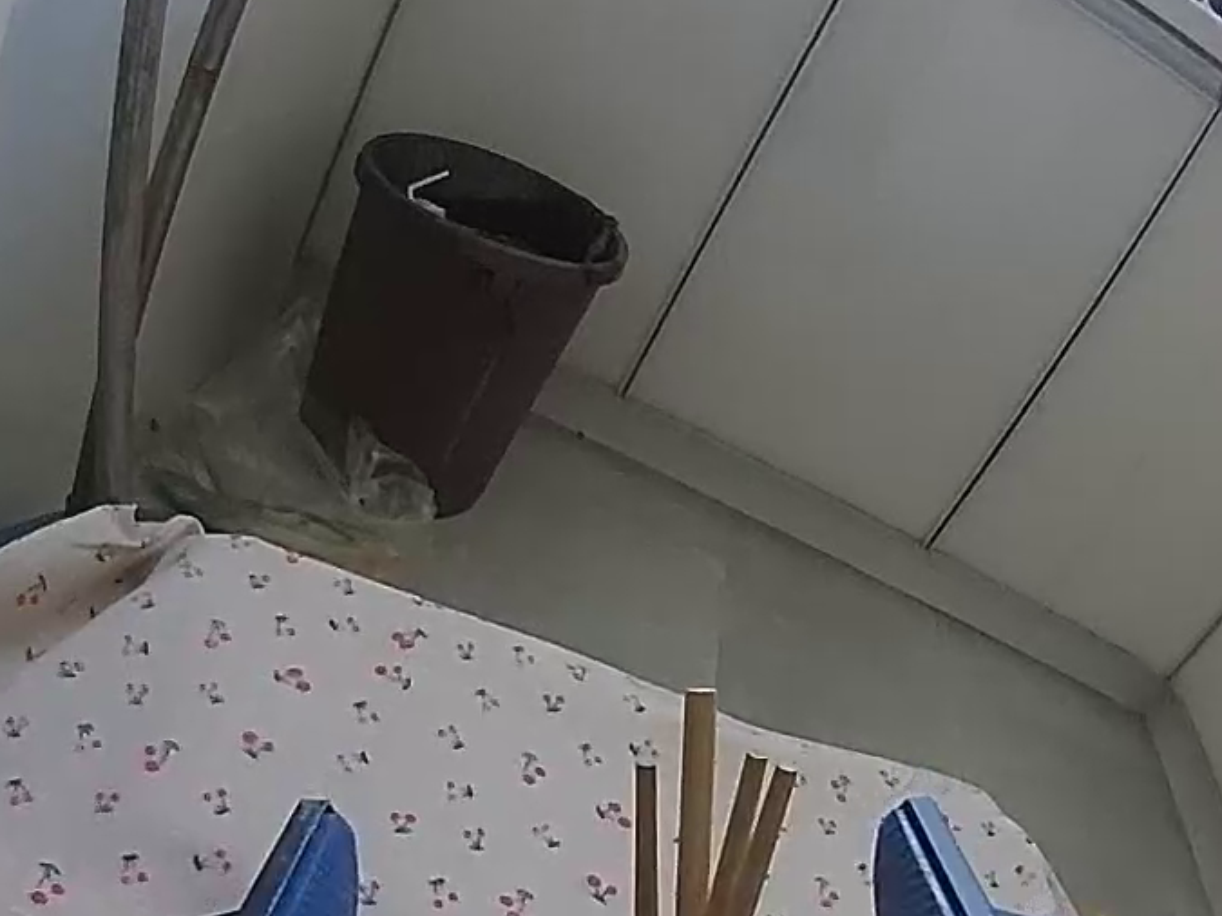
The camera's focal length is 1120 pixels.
> To push the cherry-print cloth located at column 75, row 770 off the nearer of the photo's left and right edges, which side of it do I poke, right or left?
(a) right (b) left
a
> For a grab at the centre of this view, which way would the grab be too far relative to the cherry-print cloth located at column 75, row 770, right or left?
(a) right (b) left
a
